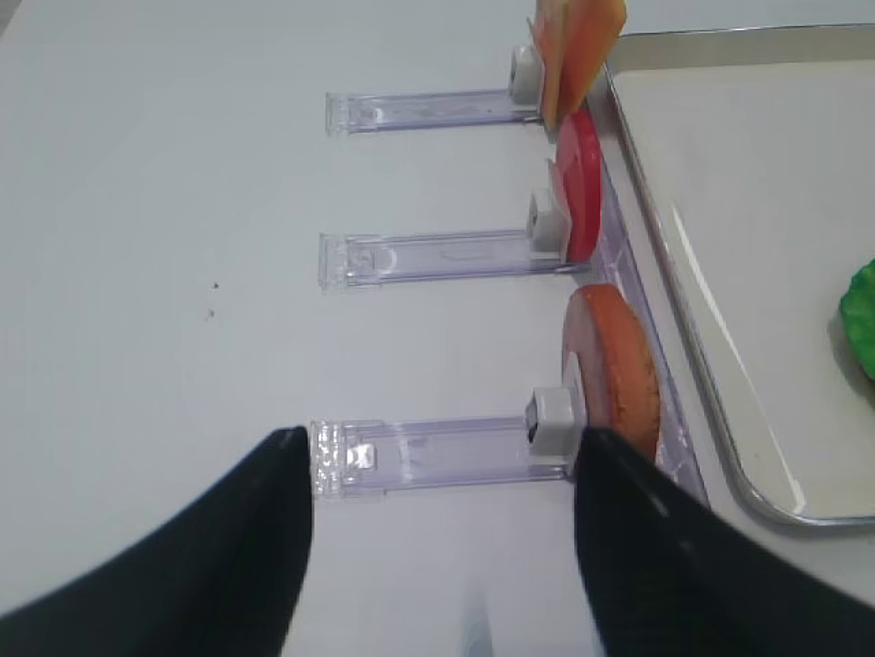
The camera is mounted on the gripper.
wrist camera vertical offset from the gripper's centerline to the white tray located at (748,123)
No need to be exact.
Up: 1 centimeter.
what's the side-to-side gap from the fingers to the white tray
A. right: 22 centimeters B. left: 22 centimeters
A.
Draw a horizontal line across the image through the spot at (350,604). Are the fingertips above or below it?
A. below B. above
B.
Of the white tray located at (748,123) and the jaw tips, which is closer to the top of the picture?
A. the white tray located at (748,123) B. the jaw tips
A.
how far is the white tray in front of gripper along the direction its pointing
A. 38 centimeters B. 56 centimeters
A.
